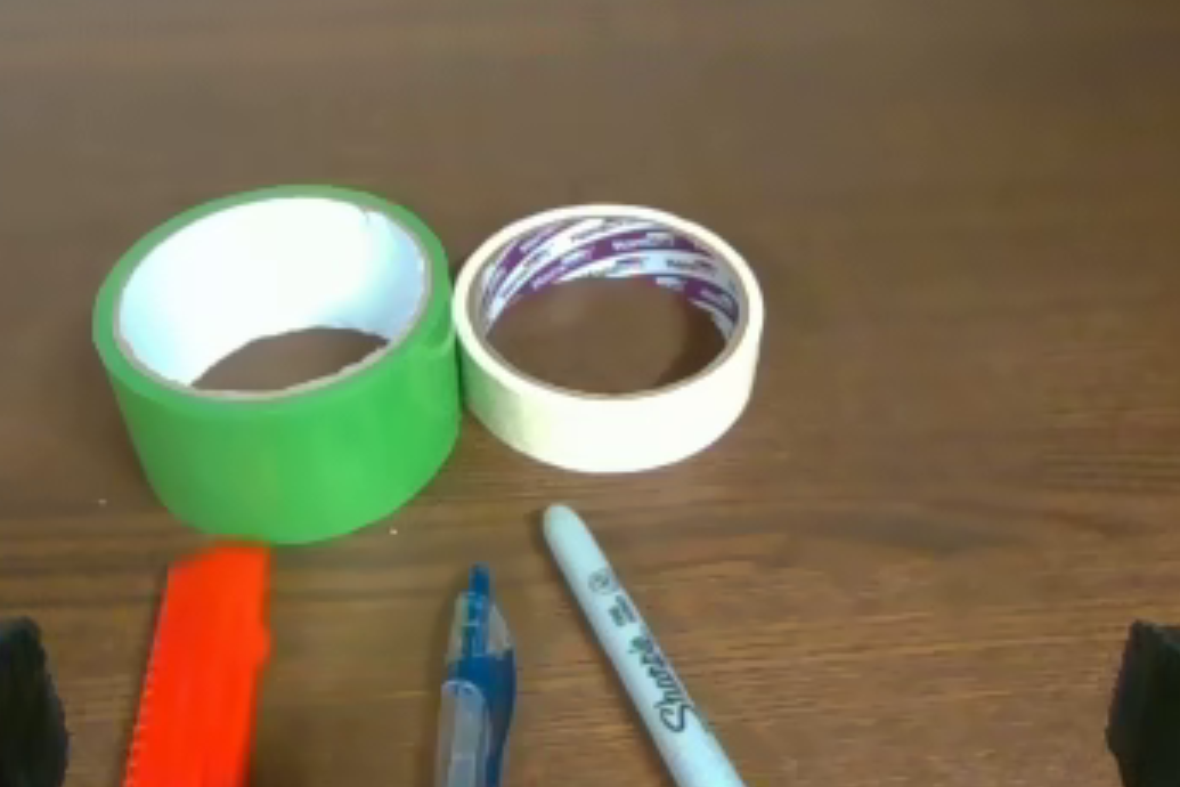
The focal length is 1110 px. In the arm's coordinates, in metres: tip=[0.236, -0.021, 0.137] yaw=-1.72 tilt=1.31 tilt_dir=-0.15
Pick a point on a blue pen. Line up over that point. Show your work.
Blue pen: at (463, 757)
Spot straight below the gripper: below the picture
Gap right in the picture ≈ -0.027 m
Gap up in the picture ≈ 0.063 m
Picture right, in the arm's axes = (cos(yaw), sin(yaw)) = (cos(-1.72), sin(-1.72)) = (-0.149, -0.989)
Picture up, in the arm's axes = (-sin(yaw), cos(yaw)) = (0.989, -0.149)
Move = gap right * picture right + gap up * picture up = -0.027 * (-0.149, -0.989) + 0.063 * (0.989, -0.149) = (0.066, 0.017) m
New position = tip + move = (0.236, -0.021) + (0.066, 0.017) = (0.302, -0.004) m
Length of the move = sqrt(0.066^2 + 0.017^2) = 0.068 m
Lined up to begin with (within 0.02 m)? 0.068 >= 0.02, so no
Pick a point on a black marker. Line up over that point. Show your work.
Black marker: at (661, 703)
Spot straight below the gripper: below the picture
Gap right in the picture ≈ 0.016 m
Gap up in the picture ≈ 0.075 m
Picture right, in the arm's axes = (cos(yaw), sin(yaw)) = (cos(-1.72), sin(-1.72)) = (-0.149, -0.989)
Picture up, in the arm's axes = (-sin(yaw), cos(yaw)) = (0.989, -0.149)
Move = gap right * picture right + gap up * picture up = 0.016 * (-0.149, -0.989) + 0.075 * (0.989, -0.149) = (0.072, -0.027) m
New position = tip + move = (0.236, -0.021) + (0.072, -0.027) = (0.308, -0.048) m
Length of the move = sqrt(0.072^2 + (-0.027)^2) = 0.077 m
Lined up to begin with (within 0.02 m)? 0.077 >= 0.02, so no
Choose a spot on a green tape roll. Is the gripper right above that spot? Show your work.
Green tape roll: at (275, 357)
Spot straight below the gripper: below the picture
Gap right in the picture ≈ -0.097 m
Gap up in the picture ≈ 0.189 m
Picture right, in the arm's axes = (cos(yaw), sin(yaw)) = (cos(-1.72), sin(-1.72)) = (-0.149, -0.989)
Picture up, in the arm's axes = (-sin(yaw), cos(yaw)) = (0.989, -0.149)
Move = gap right * picture right + gap up * picture up = -0.097 * (-0.149, -0.989) + 0.189 * (0.989, -0.149) = (0.201, 0.068) m
New position = tip + move = (0.236, -0.021) + (0.201, 0.068) = (0.437, 0.047) m
Length of the move = sqrt(0.201^2 + 0.068^2) = 0.212 m
Lined up (within 0.02 m)? 0.212 >= 0.02, so no
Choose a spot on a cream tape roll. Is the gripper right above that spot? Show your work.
Cream tape roll: at (610, 337)
Spot straight below the gripper: below the picture
Gap right in the picture ≈ 0.004 m
Gap up in the picture ≈ 0.202 m
Picture right, in the arm's axes = (cos(yaw), sin(yaw)) = (cos(-1.72), sin(-1.72)) = (-0.149, -0.989)
Picture up, in the arm's axes = (-sin(yaw), cos(yaw)) = (0.989, -0.149)
Move = gap right * picture right + gap up * picture up = 0.004 * (-0.149, -0.989) + 0.202 * (0.989, -0.149) = (0.199, -0.034) m
New position = tip + move = (0.236, -0.021) + (0.199, -0.034) = (0.435, -0.055) m
Length of the move = sqrt(0.199^2 + (-0.034)^2) = 0.202 m
Lined up (within 0.02 m)? 0.202 >= 0.02, so no
